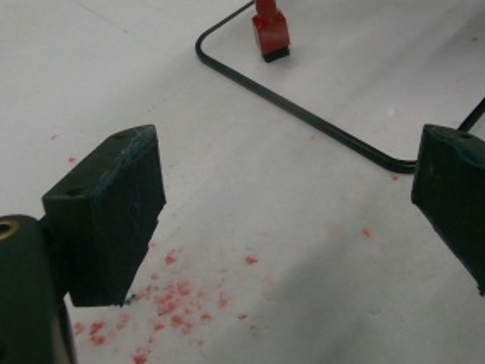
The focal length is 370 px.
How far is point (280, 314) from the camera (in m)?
0.127
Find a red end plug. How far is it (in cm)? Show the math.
Pixel: (268, 21)
Opposite edges: (253, 17), (280, 12)
Size in the image = √((280 − 253)² + (17 − 12)²) = 27 px
Physical size ≈ 1.4 cm
Distance from the camera = focal length × physical size ÷ size in the image = 370 × 1.4 ÷ 27 = 19.2 cm
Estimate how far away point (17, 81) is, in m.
0.232
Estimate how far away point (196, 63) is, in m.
0.218
